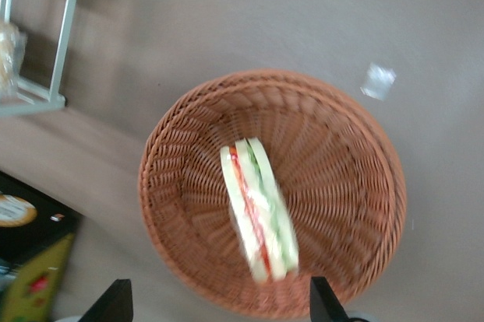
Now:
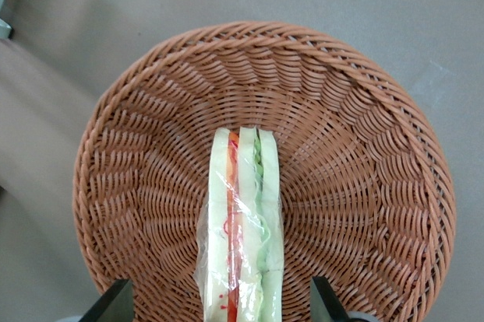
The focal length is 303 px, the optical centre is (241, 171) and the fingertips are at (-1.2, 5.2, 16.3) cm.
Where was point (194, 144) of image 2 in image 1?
[216, 157]
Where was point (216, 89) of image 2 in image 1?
[224, 116]
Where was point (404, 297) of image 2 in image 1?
[382, 235]
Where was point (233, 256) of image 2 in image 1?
[256, 225]
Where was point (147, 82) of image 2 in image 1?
[177, 124]
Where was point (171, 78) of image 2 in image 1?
[192, 117]
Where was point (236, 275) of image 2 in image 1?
[261, 236]
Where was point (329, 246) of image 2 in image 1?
[327, 209]
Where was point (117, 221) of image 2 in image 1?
[173, 222]
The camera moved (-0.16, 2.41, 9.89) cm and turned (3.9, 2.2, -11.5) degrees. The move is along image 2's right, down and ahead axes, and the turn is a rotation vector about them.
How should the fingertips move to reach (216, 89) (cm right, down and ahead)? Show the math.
In image 1: (224, 116)
Lens distortion: small
Without the rotation = (224, 116) rotated by (-3.9, -2.2, 11.5) degrees = (222, 133)
Parallax in y = 133 - 89 = 44 px
Pixels from centre = 133 - 171 = -38 px
Depth = (focal length * move down - pixels from centre * move ahead) / parallax = (303 * 2.41 - (-38) * 9.89) / 44 = (730.23 - (-375.82)) / 44 = 1106.05 / 44 = 25.1 cm
Right of the camera = (x - centre x) * depth / focal length = (216 - 241) * 25.1 / 303 = -2.1 cm
Down from the camera = (y - centre y) * depth / focal length = (89 - 171) * 25.1 / 303 = -6.8 cm
Offset = (right, down, depth) - fingertips = (-2.1, -6.8, 25.1) - (-1.2, 5.2, 16.3) = (-0.9, -12.0, 8.8) cm
Between the fingers? no
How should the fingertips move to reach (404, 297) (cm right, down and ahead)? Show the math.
In image 1: (382, 235)
Lens distortion: small
Without the rotation = (382, 235) rotated by (-3.9, -2.2, 11.5) degrees = (353, 282)
Parallax in x = 353 - 404 = -51 px
Pixels from centre = 353 - 241 = 112 px
Depth = (focal length * move right - pixels from centre * move ahead) / parallax = (303 * (-0.16) - 112 * 9.89) / (-51) = (-48.48 - 1107.68) / (-51) = -1156.16 / (-51) = 22.7 cm
Right of the camera = (x - centre x) * depth / focal length = (404 - 241) * 22.7 / 303 = 12.2 cm
Down from the camera = (y - centre y) * depth / focal length = (297 - 171) * 22.7 / 303 = 9.4 cm
Offset = (right, down, depth) - fingertips = (12.2, 9.4, 22.7) - (-1.2, 5.2, 16.3) = (13.4, 4.2, 6.4) cm
Between the fingers? no
